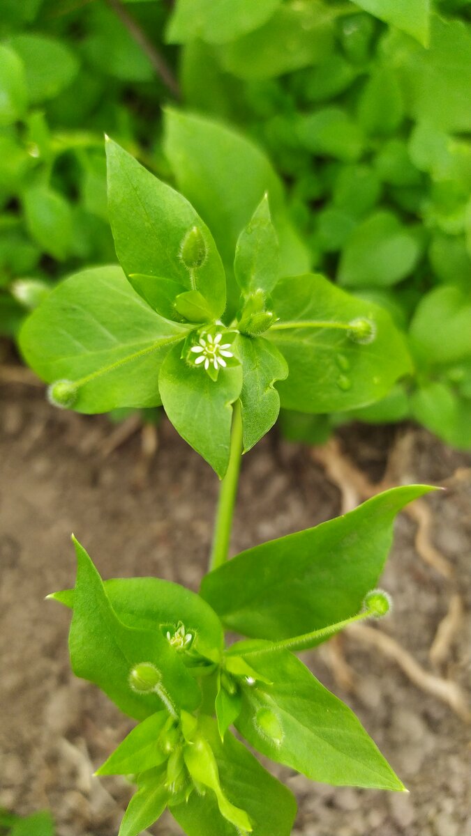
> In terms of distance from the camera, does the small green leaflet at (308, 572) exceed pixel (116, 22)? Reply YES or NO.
NO
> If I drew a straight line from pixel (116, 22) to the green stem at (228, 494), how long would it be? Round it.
Looks like 6 centimeters.
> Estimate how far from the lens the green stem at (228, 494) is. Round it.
That's 12 centimeters.
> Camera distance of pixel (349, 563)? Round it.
Close to 10 centimeters.
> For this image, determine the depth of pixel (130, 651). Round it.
Estimated at 9 centimeters.
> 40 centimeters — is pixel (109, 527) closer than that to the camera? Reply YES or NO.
YES
